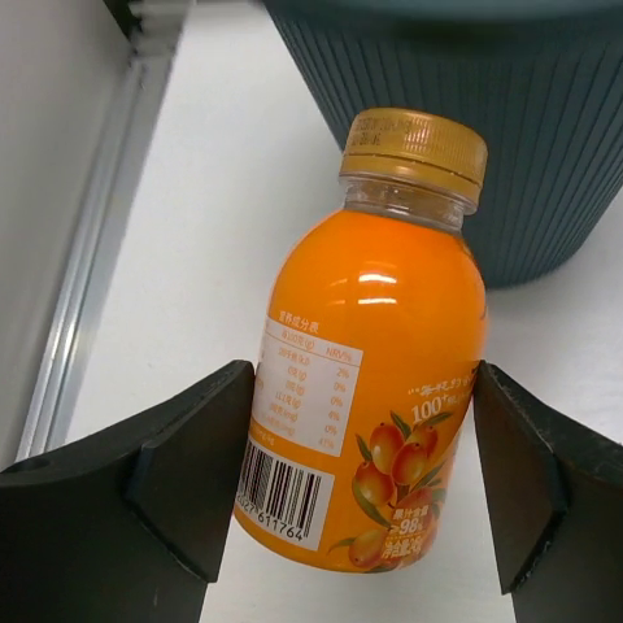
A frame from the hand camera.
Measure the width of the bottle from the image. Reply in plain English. The width of the bottle is 2.1 inches.
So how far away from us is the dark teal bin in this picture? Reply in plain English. The depth of the dark teal bin is 6.0 inches.
